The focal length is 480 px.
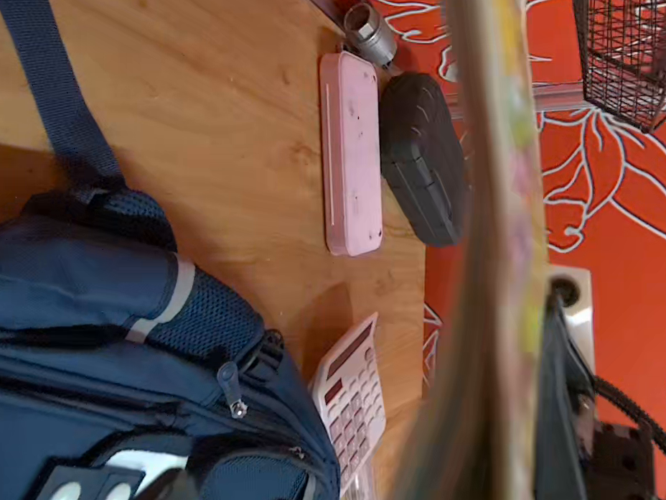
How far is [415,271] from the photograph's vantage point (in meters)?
0.77

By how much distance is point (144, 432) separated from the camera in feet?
0.94

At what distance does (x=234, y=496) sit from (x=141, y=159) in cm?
21.4

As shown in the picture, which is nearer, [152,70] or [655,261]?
[152,70]

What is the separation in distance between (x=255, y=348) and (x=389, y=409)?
38.3cm

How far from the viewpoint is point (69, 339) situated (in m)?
0.26

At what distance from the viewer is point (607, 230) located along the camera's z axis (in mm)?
724

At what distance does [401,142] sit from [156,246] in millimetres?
351

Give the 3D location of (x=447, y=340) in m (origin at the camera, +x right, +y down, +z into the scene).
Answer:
(0.022, 0.016, 0.090)

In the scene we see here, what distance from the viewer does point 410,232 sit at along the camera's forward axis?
0.74m

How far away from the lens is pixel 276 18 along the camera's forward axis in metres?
0.45

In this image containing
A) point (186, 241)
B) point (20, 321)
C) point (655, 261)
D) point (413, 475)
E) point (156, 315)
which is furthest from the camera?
point (655, 261)

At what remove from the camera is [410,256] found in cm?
74.3

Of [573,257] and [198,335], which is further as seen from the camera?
[573,257]

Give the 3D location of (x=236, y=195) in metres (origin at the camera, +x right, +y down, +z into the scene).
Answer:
(-0.074, -0.043, 0.416)

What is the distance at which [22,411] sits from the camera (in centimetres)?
23.6

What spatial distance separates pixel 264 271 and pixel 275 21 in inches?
8.35

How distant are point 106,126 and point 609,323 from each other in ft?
2.39

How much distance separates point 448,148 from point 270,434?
1.483ft

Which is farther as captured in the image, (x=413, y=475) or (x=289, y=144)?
(x=289, y=144)

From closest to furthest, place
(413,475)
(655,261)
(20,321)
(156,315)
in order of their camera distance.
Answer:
1. (413,475)
2. (20,321)
3. (156,315)
4. (655,261)

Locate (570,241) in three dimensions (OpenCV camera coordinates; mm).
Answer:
(401, -14, 754)

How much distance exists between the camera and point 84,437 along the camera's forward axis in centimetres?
26.4
